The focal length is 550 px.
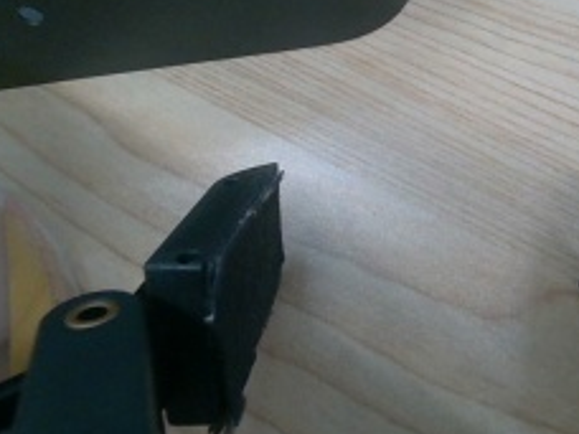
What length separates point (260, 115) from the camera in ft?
0.42

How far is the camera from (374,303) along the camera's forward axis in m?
0.10

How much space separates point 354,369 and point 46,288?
5.1cm

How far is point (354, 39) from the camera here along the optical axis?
0.13m

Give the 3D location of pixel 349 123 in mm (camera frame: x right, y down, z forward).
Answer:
(14, -21, 123)

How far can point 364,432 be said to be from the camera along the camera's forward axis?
0.10 m

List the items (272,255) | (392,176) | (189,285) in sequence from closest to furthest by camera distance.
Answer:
(189,285) → (272,255) → (392,176)

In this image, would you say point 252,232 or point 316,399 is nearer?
point 252,232

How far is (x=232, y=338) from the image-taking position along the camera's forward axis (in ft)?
0.24

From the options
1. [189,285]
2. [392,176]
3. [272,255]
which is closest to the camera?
[189,285]

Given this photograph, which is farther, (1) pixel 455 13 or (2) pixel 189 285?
(1) pixel 455 13

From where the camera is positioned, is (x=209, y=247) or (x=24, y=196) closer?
(x=209, y=247)

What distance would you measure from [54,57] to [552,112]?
0.11m

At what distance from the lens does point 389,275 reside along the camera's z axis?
4.16 inches

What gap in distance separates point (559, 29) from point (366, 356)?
0.305ft

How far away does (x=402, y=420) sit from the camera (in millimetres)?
94

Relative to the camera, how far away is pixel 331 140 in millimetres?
121

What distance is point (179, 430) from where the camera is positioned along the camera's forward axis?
0.10 metres

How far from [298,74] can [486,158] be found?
49 millimetres

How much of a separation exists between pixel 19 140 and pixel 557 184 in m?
0.12

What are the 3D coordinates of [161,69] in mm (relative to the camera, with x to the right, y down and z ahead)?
(-30, -36, 137)

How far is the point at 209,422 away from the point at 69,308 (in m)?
0.02

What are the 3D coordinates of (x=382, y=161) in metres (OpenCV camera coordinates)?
(0.020, -0.012, 0.117)
